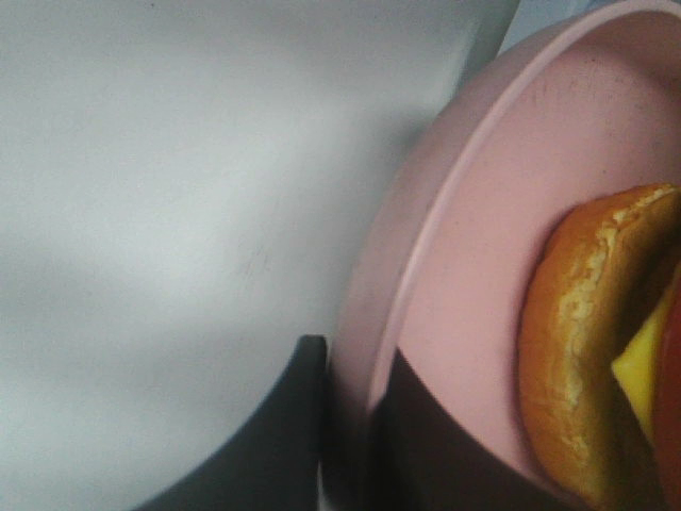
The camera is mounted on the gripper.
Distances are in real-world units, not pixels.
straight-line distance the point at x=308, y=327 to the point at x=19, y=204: 111 millimetres.
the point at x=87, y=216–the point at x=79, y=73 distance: 42 millimetres.
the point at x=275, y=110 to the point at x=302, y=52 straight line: 24 millimetres.
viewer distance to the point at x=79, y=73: 158 millimetres.
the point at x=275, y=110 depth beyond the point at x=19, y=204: 38 millimetres.
